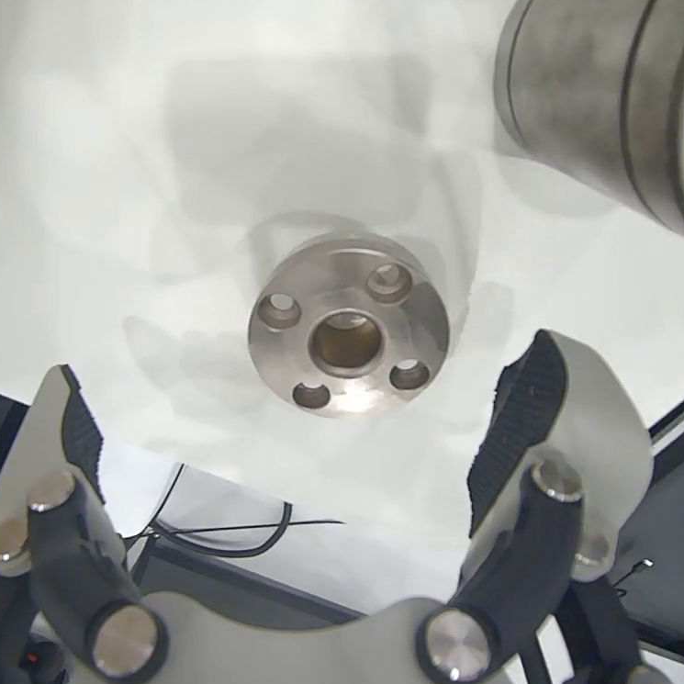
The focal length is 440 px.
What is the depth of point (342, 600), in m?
1.222
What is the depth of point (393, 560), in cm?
114.4
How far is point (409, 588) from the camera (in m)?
1.189
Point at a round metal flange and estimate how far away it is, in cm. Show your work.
Pixel: (347, 352)
Endpoints: (248, 333), (448, 319)
Apparent size = √((448 − 248)² + (333 − 319)²) = 200 px
Actual size ≈ 5.2 cm
Distance = focal length × actual size / apparent size = 440 × 5.2 / 200 = 11.4 cm
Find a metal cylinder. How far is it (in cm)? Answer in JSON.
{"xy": [655, 86], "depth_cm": 4.8}
